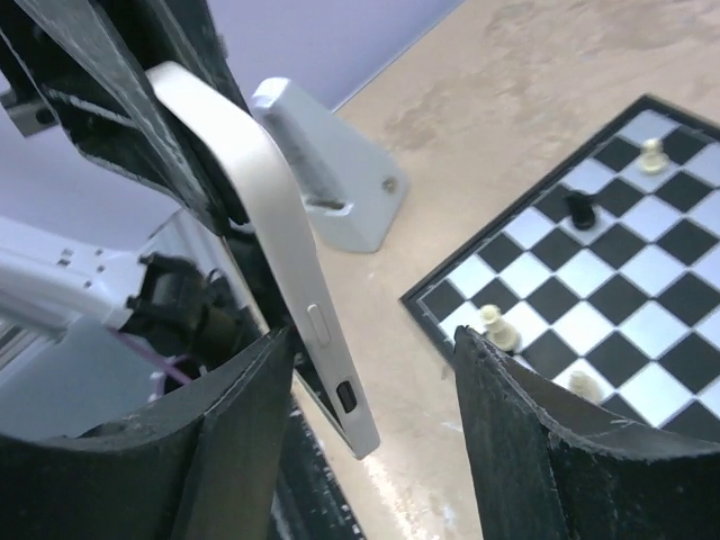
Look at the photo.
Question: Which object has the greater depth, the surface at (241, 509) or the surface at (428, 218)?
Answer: surface at (428, 218)

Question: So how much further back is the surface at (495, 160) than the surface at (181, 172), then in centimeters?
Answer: 41.2

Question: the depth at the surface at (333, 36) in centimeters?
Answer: 72.8

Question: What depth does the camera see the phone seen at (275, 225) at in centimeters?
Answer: 11.0

